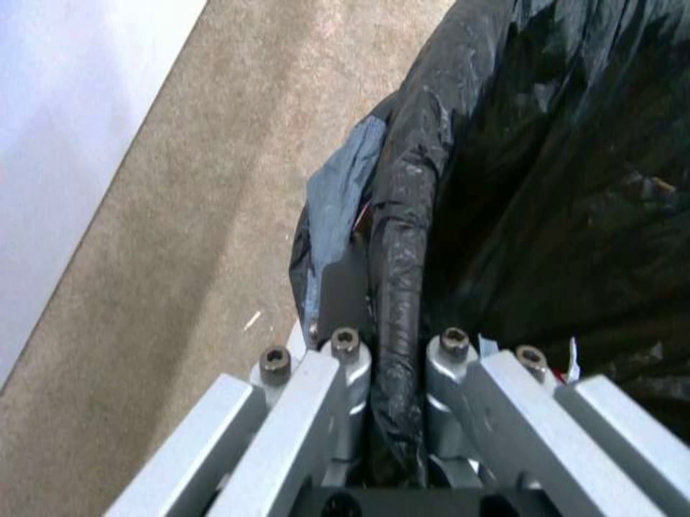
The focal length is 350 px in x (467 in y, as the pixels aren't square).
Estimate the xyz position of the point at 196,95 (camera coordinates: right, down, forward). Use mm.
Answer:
(-202, -166, 482)

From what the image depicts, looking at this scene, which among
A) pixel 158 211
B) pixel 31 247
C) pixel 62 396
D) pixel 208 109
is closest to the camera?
pixel 31 247

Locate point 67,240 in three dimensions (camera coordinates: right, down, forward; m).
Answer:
(-0.290, -0.013, 0.367)

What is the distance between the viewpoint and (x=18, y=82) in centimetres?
22.9

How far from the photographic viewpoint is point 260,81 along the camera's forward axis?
1.701 ft

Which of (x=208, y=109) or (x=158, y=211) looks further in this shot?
(x=208, y=109)

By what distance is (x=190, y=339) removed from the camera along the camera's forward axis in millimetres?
408

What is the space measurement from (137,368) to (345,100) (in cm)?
40.0

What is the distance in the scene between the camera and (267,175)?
485mm

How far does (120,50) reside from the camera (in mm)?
333

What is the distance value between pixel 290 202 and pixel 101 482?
0.313 meters

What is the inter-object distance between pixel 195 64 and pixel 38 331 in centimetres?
31.0

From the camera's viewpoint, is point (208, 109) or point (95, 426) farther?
point (208, 109)

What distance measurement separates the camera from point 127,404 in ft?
1.228

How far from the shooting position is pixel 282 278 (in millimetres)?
457

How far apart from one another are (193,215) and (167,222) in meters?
0.030

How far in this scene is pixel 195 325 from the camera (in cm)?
41.3

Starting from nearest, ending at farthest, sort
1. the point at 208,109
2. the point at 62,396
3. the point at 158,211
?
the point at 62,396 → the point at 158,211 → the point at 208,109

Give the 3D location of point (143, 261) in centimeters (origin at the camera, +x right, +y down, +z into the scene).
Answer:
(-23.6, 0.4, 41.2)

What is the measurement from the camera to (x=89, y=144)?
343 mm

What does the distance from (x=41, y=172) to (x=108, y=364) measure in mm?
165

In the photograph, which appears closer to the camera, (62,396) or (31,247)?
(31,247)

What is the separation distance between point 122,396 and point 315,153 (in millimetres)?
331
